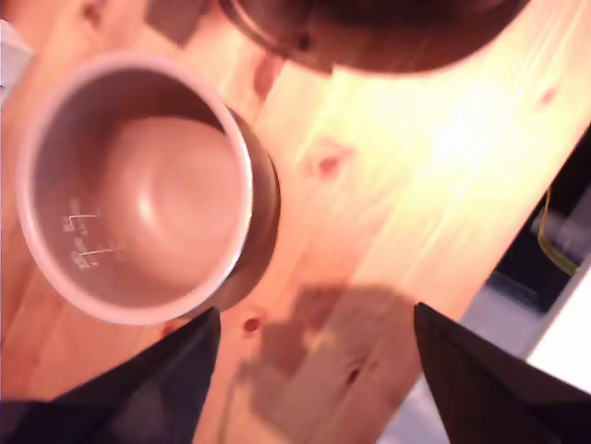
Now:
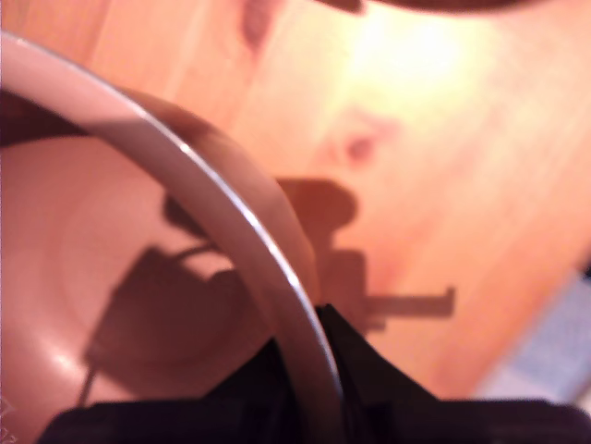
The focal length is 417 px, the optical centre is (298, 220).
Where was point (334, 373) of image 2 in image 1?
on the gripper
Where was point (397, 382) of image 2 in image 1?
on the gripper
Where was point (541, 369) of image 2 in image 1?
hidden
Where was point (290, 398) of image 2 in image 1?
on the gripper
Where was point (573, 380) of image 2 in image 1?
hidden
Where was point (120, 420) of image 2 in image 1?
on the gripper
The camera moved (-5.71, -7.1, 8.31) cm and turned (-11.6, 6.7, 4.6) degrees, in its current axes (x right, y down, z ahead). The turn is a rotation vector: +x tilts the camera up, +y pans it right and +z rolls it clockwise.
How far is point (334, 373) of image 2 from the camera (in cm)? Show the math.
In image 1: it moves with the camera, so can't triangulate
Depth ≈ 8.8 cm
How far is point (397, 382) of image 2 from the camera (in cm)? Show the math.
In image 1: it moves with the camera, so can't triangulate
Depth ≈ 8.4 cm
